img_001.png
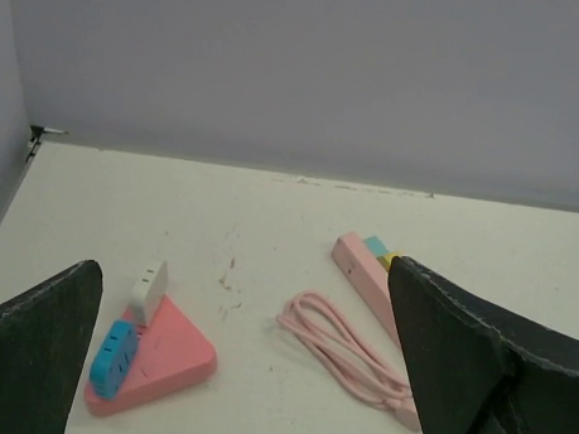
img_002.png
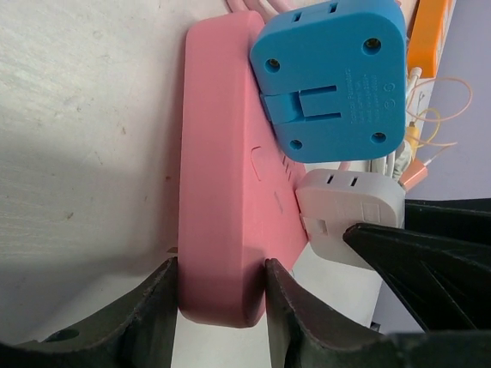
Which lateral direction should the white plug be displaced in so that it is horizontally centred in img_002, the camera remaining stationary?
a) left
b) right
a) left

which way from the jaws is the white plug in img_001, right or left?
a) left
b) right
a) left

